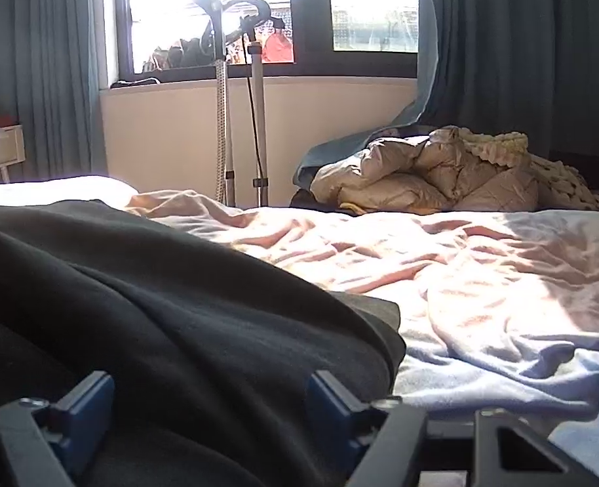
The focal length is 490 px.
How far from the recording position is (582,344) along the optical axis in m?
0.320

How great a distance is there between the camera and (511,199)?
1198 millimetres

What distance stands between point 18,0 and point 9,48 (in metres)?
0.218

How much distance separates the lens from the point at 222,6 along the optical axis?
4.511ft

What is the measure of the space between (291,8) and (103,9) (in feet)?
2.564

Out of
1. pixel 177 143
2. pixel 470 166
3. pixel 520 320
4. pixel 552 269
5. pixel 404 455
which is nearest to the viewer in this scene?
pixel 404 455

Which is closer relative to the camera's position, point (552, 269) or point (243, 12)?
point (552, 269)

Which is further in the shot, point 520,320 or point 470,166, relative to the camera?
point 470,166

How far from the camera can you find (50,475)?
5.9cm

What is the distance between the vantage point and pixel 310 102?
179.0 centimetres

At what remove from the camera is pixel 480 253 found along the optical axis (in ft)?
1.810

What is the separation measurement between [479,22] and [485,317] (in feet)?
4.998

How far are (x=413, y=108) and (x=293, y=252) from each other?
4.192 ft

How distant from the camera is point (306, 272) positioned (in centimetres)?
47.1

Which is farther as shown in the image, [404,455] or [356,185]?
[356,185]

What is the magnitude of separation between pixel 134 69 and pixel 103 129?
335 mm

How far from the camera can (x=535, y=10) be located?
1.508m

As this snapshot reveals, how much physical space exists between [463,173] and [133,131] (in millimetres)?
1285

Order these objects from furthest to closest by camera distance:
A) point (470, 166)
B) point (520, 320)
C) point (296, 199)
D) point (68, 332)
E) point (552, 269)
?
point (296, 199), point (470, 166), point (552, 269), point (520, 320), point (68, 332)

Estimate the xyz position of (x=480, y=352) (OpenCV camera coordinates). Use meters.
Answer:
(0.137, 0.077, 0.340)

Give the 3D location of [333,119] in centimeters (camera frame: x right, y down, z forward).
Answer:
(13.4, -46.0, 178.8)

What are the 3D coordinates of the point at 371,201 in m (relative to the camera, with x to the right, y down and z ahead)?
(0.189, -0.109, 1.274)

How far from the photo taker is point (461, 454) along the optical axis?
0.276 ft
